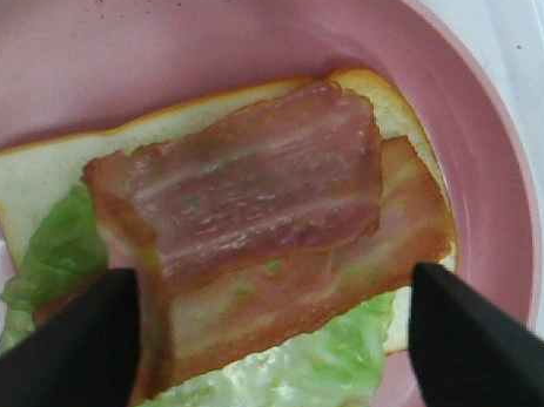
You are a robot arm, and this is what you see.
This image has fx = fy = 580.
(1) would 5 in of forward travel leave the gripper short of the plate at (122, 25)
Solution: no
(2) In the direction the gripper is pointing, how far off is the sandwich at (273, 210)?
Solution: 2.0 in
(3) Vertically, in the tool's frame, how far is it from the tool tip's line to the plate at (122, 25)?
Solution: up: 1.8 in
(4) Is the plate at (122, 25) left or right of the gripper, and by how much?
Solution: left: 1.8 in
